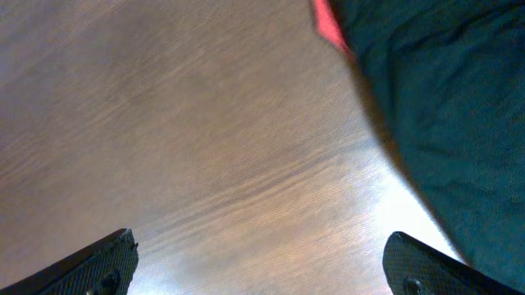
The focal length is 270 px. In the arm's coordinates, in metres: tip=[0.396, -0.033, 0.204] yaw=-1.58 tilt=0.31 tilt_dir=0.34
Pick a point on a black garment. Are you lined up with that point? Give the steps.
Black garment: pixel (438, 48)
Where the gripper would land: (280, 151)
Error right in the picture ≈ 0.141 m
Error up in the picture ≈ 0.103 m
Picture right, in the arm's axes = (cos(yaw), sin(yaw)) = (cos(-1.58), sin(-1.58)) = (-0.009, -1.000)
Picture up, in the arm's axes = (-sin(yaw), cos(yaw)) = (1.000, -0.009)
Move = error right × picture right + error up × picture up = 0.141 × (-0.009, -1.000) + 0.103 × (1.000, -0.009) = (0.102, -0.142) m
Goal = tip + move = (0.396, -0.033) + (0.102, -0.142) = (0.498, -0.175) m
Length of the move = √(0.102² + (-0.142)²) = 0.175 m
Lined up (within 0.02 m)? 0.175 ≥ 0.02, so no
